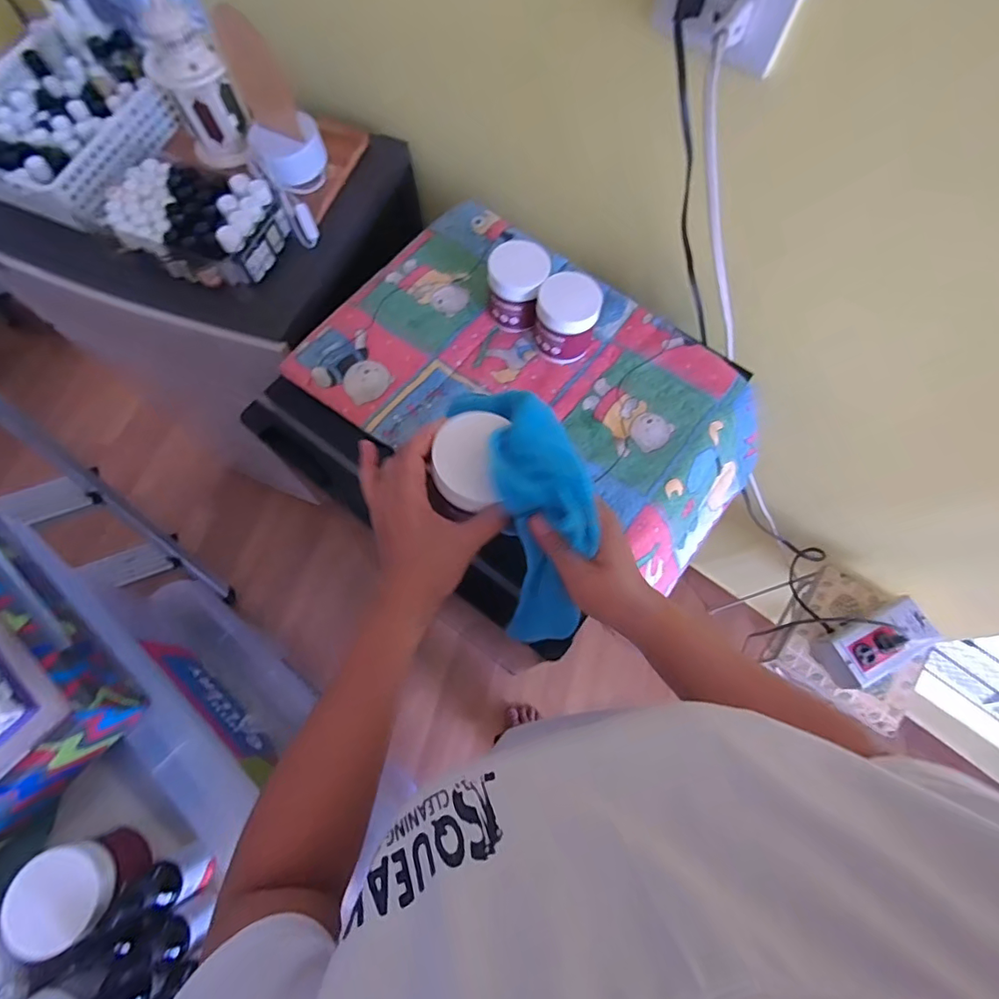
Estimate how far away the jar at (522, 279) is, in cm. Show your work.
Edge pixels: (518, 239), (518, 331)
Actual size ≈ 11.2 cm
Apparent size = 331 − 239 = 92 px
Focal length ≈ 510 px
Depth = focal length × actual size ÷ apparent size = 510 × 11.2 ÷ 92 = 62.1 cm
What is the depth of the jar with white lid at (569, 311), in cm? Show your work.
Edge pixels: (569, 271), (569, 363)
Actual size ≈ 11.0 cm
Apparent size = 363 − 271 = 92 px
Depth = focal length × actual size ÷ apparent size = 510 × 11.0 ÷ 92 = 61.0 cm
